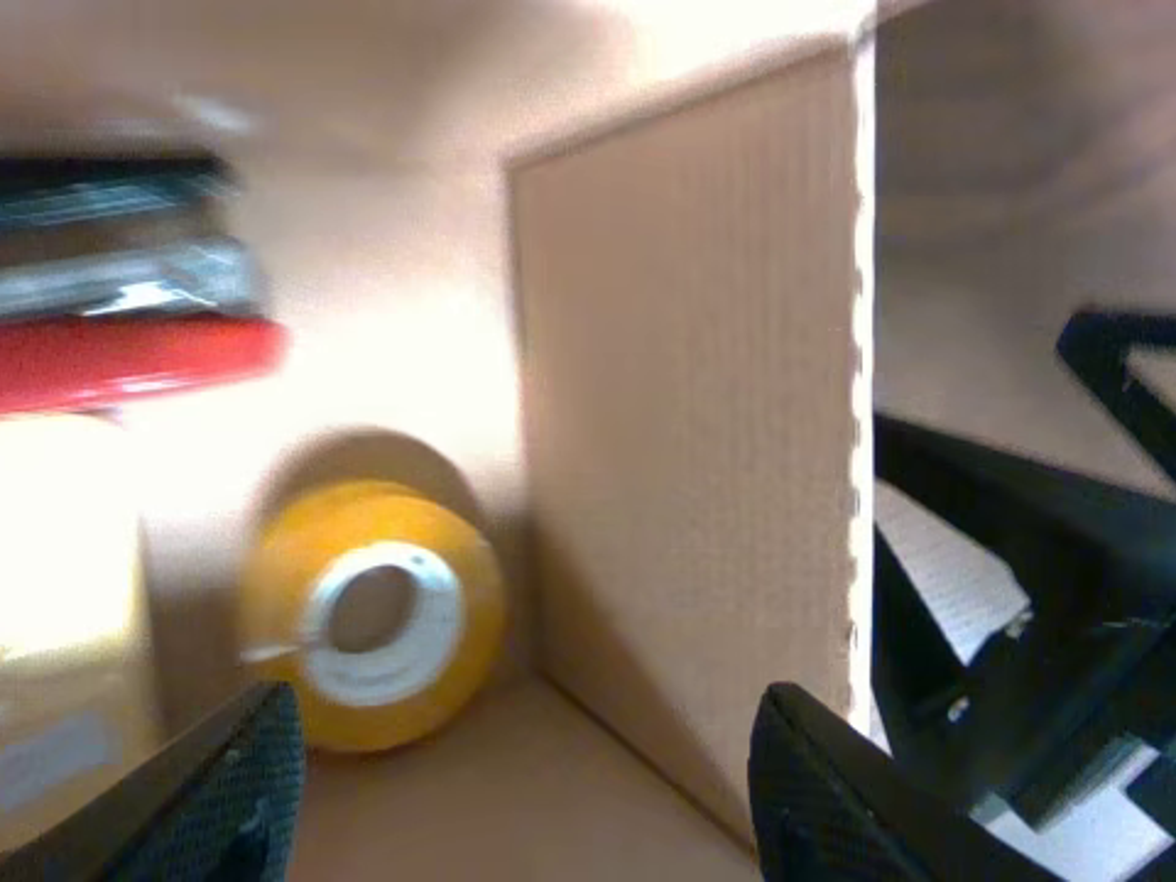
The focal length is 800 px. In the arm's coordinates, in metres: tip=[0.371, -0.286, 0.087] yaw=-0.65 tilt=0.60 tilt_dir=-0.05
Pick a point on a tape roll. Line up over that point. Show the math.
Tape roll: pixel (380, 694)
Going straight down, the gripper lands at: (321, 552)
Gap right in the picture ≈ 0.012 m
Gap up in the picture ≈ -0.034 m
Picture right, in the arm's axes = (cos(yaw), sin(yaw)) = (cos(-0.65), sin(-0.65)) = (0.796, -0.605)
Picture up, in the arm's axes = (-sin(yaw), cos(yaw)) = (0.605, 0.796)
Move = gap right × picture right + gap up × picture up = 0.012 × (0.796, -0.605) + (-0.034) × (0.605, 0.796) = (-0.011, -0.034) m
Target = tip + move = (0.371, -0.286) + (-0.011, -0.034) = (0.360, -0.320) m
Distance to move = √((-0.011)² + (-0.034)²) = 0.036 m
Lined up already (within 0.02 m)? 0.036 ≥ 0.02, so no
